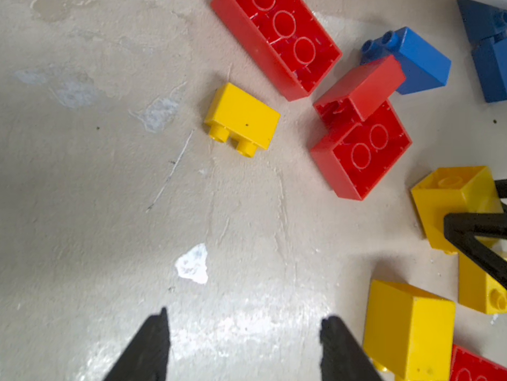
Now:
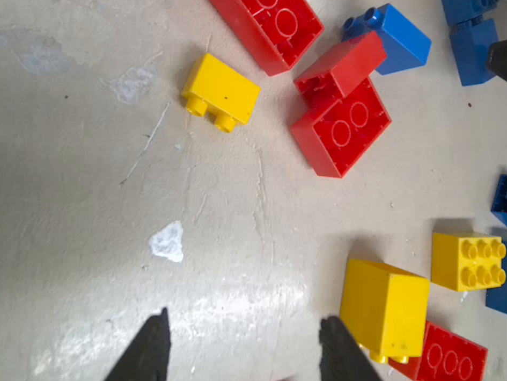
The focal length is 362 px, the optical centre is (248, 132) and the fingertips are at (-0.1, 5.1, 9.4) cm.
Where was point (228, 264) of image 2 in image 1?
[251, 285]
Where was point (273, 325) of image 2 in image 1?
[296, 346]
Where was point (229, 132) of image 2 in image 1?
[250, 157]
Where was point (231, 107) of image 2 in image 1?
[252, 133]
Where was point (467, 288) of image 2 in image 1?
[497, 311]
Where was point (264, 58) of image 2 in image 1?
[283, 85]
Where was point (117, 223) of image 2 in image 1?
[145, 246]
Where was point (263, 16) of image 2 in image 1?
[282, 45]
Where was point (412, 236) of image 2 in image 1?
[437, 256]
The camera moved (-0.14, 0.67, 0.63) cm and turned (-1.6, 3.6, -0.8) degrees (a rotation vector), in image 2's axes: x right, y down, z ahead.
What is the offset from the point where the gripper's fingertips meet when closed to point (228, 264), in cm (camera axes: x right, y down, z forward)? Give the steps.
Match in image 1: (251, 285)
Lens distortion: small
Corrected for the turn = (251, 285) rotated by (1.6, -3.6, 0.8) degrees = (226, 273)
Parallax in y = 273 - 264 = 9 px, too small to triangulate
Estimated depth ≈ 18.0 cm
Right of the camera ≈ -1.0 cm
Down from the camera ≈ 6.1 cm
Offset = (right, down, depth) - fingertips = (-1.0, 6.1, 18.0) - (-0.1, 5.1, 9.4) = (-0.9, 1.0, 8.6) cm
Between the fingers? no
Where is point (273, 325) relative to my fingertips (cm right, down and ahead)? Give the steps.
Match in image 1: (296, 346)
Lens distortion: small
Corrected for the turn = (296, 346) rotated by (1.6, -3.6, 0.8) degrees = (270, 332)
Parallax in y = 332 - 325 = 7 px, too small to triangulate
Estimated depth ≈ 19.0 cm
Right of the camera ≈ 1.3 cm
Down from the camera ≈ 9.5 cm
Offset = (right, down, depth) - fingertips = (1.3, 9.5, 19.0) - (-0.1, 5.1, 9.4) = (1.4, 4.4, 9.6) cm
Between the fingers? no
